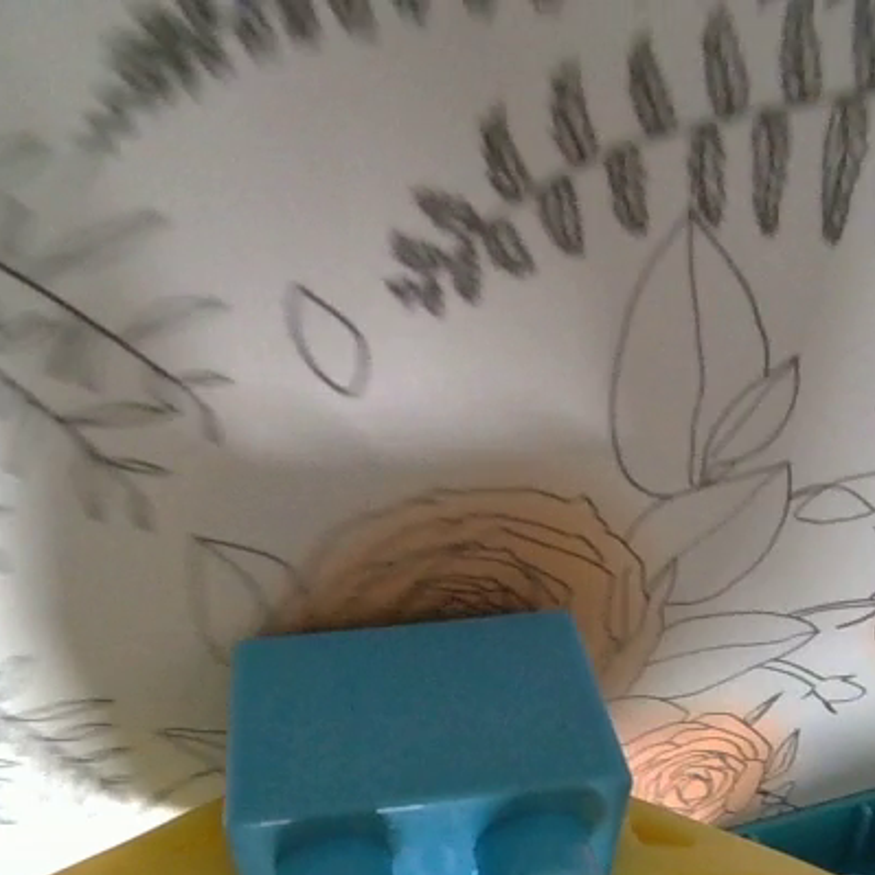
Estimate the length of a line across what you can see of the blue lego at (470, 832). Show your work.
Physical span ≈ 3.1 cm
Endpoints: (229, 832), (617, 832)
Apparent span = 617 − 229 = 388 px
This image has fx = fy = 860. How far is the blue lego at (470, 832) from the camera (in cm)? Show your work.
Distance from the camera = focal length × physical span ÷ apparent span = 860 × 3.1 ÷ 388 = 6.9 cm
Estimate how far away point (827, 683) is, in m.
0.101
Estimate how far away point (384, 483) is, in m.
0.072
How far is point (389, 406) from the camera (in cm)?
6.8
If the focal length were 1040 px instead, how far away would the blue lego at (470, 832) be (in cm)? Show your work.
Distance from the camera = focal length × physical span ÷ apparent span = 1040 × 3.1 ÷ 388 = 8.3 cm
